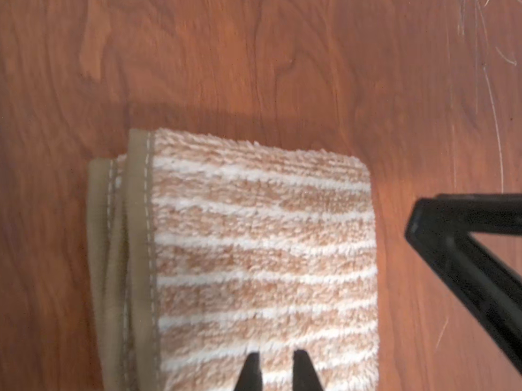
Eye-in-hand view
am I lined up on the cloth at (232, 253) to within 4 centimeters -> Yes.
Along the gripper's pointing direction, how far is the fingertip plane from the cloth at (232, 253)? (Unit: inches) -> Roughly 1.2 inches.
